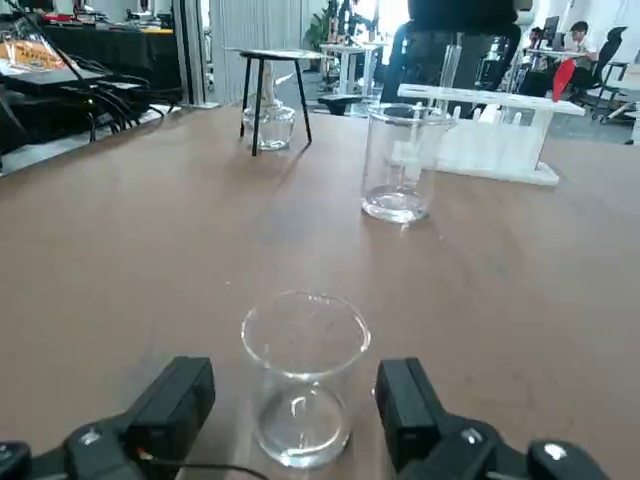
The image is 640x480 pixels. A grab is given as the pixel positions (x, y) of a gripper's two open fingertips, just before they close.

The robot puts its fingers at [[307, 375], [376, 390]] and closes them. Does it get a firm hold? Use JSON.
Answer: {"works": true}

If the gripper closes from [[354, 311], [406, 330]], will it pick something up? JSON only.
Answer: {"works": false, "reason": "slips"}

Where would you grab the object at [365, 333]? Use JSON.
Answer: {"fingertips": [[330, 346], [388, 369]]}

